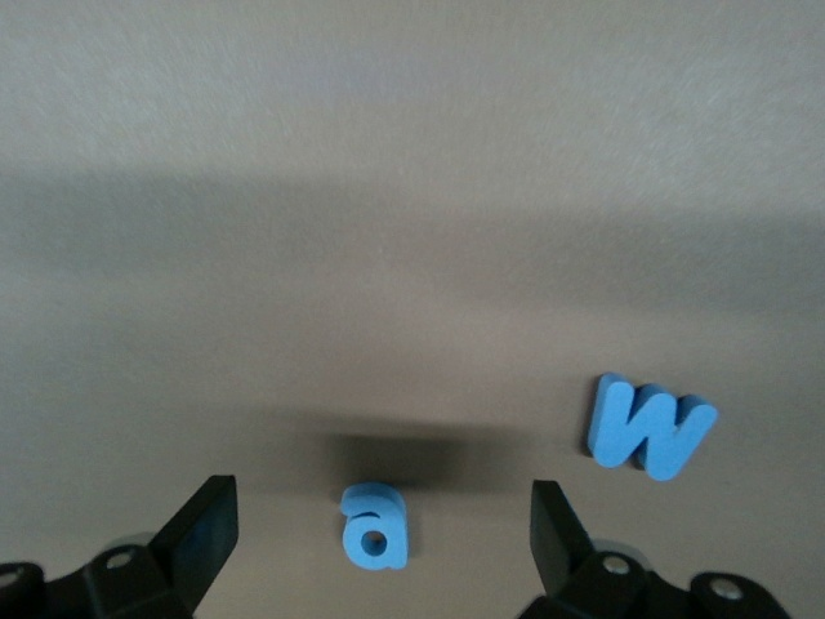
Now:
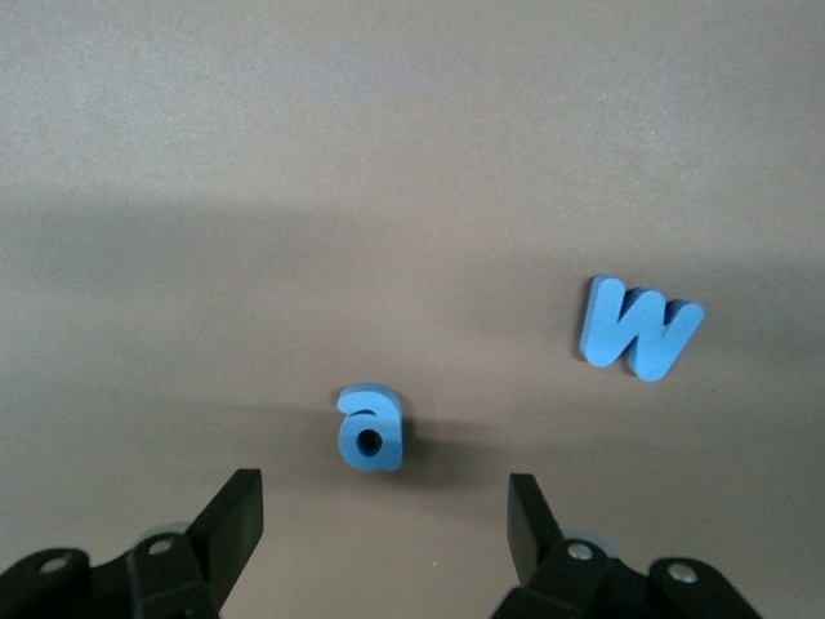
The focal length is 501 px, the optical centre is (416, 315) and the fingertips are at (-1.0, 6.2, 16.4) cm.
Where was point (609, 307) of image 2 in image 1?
[617, 409]
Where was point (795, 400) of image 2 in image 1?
[815, 492]
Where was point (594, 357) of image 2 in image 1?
[603, 458]
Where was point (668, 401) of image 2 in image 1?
[680, 500]
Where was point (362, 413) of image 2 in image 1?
[366, 515]
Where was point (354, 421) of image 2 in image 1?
[357, 523]
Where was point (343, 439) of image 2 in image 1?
[347, 539]
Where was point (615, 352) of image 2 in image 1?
[624, 453]
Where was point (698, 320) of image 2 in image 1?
[710, 421]
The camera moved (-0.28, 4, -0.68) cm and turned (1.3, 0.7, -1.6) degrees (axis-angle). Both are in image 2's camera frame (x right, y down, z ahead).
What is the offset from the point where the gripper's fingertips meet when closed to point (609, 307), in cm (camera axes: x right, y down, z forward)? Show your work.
In image 1: (617, 409)
Lens distortion: small
Corrected for the turn = (617, 409) rotated by (-1.3, -0.7, 1.6) degrees = (608, 426)
Parallax in y = 426 − 307 = 119 px
Pixels from centre = 426 − 315 = 111 px
Depth = (focal length × move down − pixels from centre × move ahead) / parallax = (501 × 4 − 111 × (-0.68)) / 119 = (2004 − (-75.48)) / 119 = 2079.48 / 119 = 17.5 cm
Right of the camera = (x − centre x) × depth / focal length = (609 − 416) × 17.5 / 501 = 6.7 cm
Down from the camera = (y − centre y) × depth / focal length = (307 − 315) × 17.5 / 501 = -0.3 cm
Offset = (right, down, depth) − fingertips = (6.7, -0.3, 17.5) − (-1.0, 6.2, 16.4) = (7.7, -6.5, 1.1) cm
Would the fingertips close on that exact spot? no
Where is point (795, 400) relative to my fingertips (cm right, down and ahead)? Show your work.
In image 1: (815, 492)
Lens distortion: small
Corrected for the turn = (815, 492) rotated by (-1.3, -0.7, 1.6) degrees = (803, 514)
Parallax in y = 514 − 400 = 114 px
Pixels from centre = 514 − 315 = 199 px
Depth = (focal length × move down − pixels from centre × move ahead) / parallax = (501 × 4 − 199 × (-0.68)) / 114 = (2004 − (-135.32)) / 114 = 2139.32 / 114 = 18.8 cm
Right of the camera ≈ 14.4 cm
Down from the camera ≈ 3.2 cm
Offset = (right, down, depth) − fingertips = (14.4, 3.2, 18.8) − (-1.0, 6.2, 16.4) = (15.4, -3.0, 2.4) cm
Would the fingertips close on that exact spot? no
